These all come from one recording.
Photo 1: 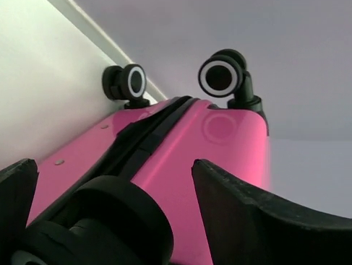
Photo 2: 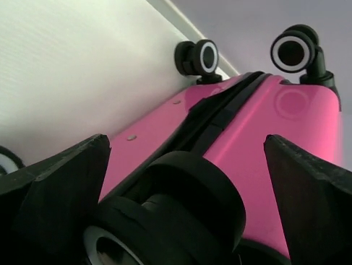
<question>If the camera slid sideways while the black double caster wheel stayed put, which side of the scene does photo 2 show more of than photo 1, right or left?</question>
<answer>left</answer>
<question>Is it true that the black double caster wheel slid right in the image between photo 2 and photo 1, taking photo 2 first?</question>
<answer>no</answer>
